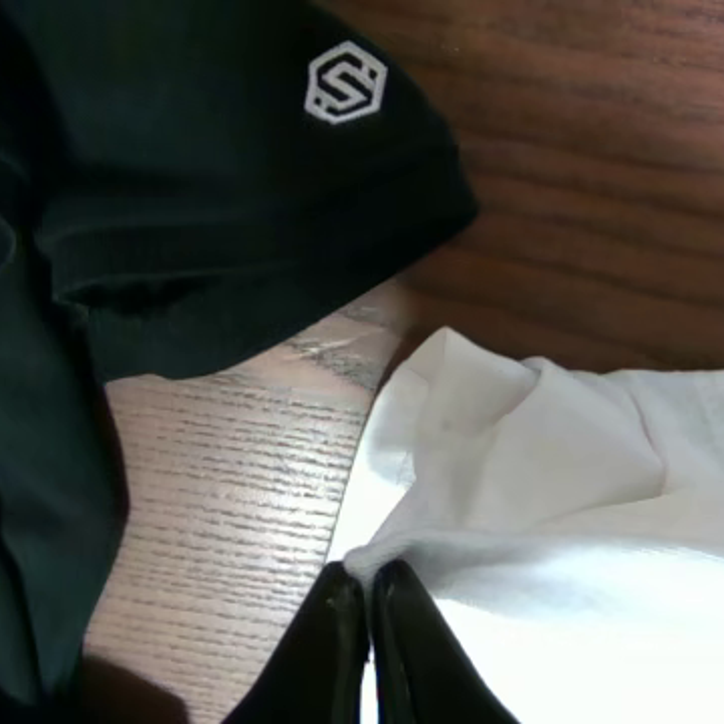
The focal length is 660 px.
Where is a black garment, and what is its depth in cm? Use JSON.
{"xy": [49, 198], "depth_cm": 14.9}
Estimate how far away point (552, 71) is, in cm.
15.4
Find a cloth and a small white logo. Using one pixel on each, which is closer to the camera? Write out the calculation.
Cloth: at (586, 491), depth ≈ 17.8 cm
Small white logo: at (348, 73), depth ≈ 14.2 cm
Compare the depths: 14.2 < 17.8
Closer: small white logo
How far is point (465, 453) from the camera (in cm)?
17.5
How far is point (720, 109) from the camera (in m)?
0.15
